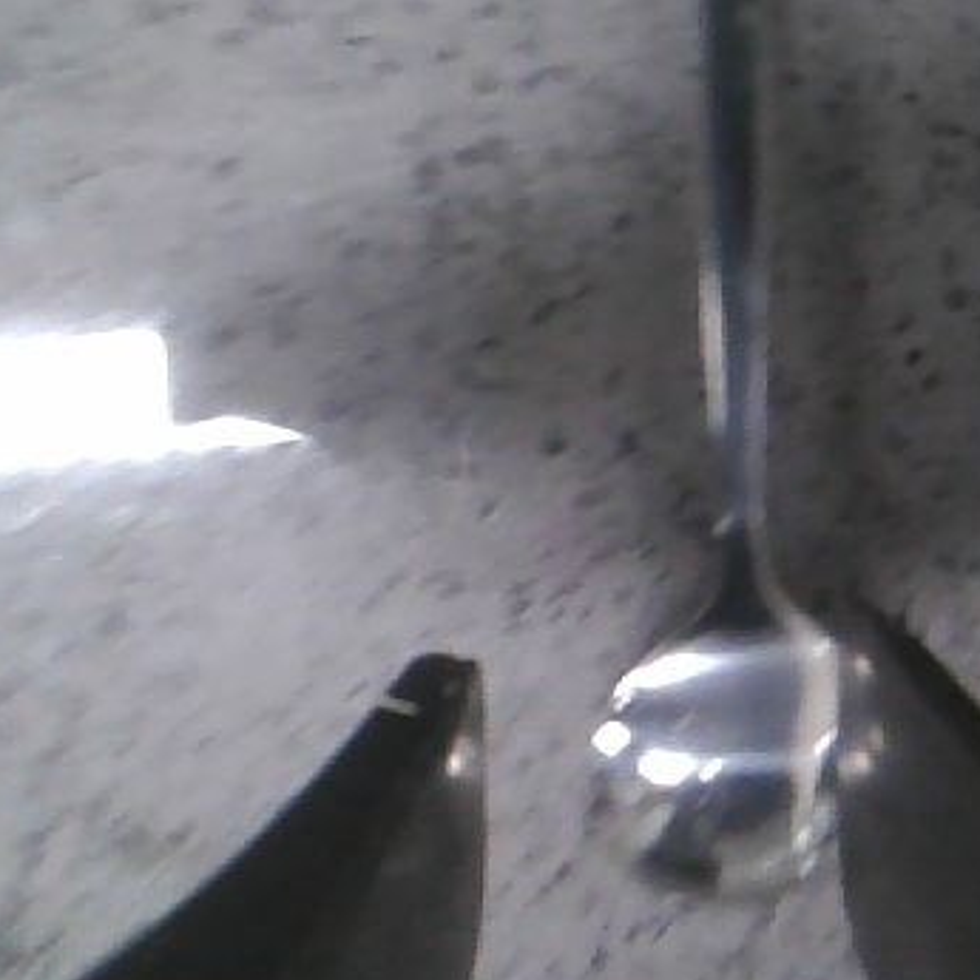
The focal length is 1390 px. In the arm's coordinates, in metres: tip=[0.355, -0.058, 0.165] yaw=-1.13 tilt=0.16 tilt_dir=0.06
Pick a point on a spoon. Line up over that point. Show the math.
Spoon: at (714, 742)
Spot straight below the gripper: (648, 540)
Error right in the picture ≈ 0.007 m
Error up in the picture ≈ -0.027 m
Picture right, in the arm's axes = (cos(yaw), sin(yaw)) = (cos(-1.13), sin(-1.13)) = (0.427, -0.904)
Picture up, in the arm's axes = (-sin(yaw), cos(yaw)) = (0.904, 0.427)
Move = error right × picture right + error up × picture up = 0.007 × (0.427, -0.904) + (-0.027) × (0.904, 0.427) = (-0.021, -0.018) m
New position = tip + move = (0.355, -0.058) + (-0.021, -0.018) = (0.334, -0.076) m
Distance to move = √((-0.021)² + (-0.018)²) = 0.028 m
Lined up to begin with (within 0.02 m)? 0.028 ≥ 0.02, so no
